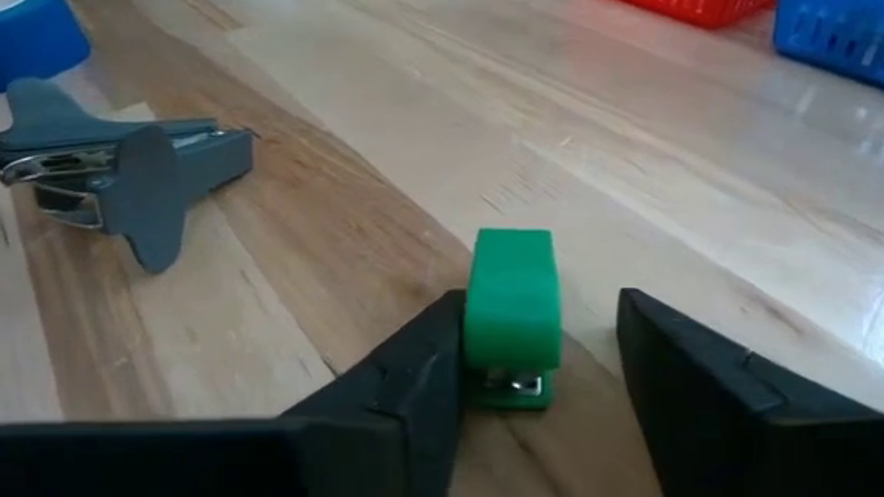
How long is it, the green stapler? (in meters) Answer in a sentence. The longest side of the green stapler is approximately 0.036m.
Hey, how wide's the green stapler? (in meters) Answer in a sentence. The span of the green stapler from edge to edge is 0.017m.
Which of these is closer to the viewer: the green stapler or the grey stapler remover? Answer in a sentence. Of the green stapler and the grey stapler remover, the camera is closer to the green stapler.
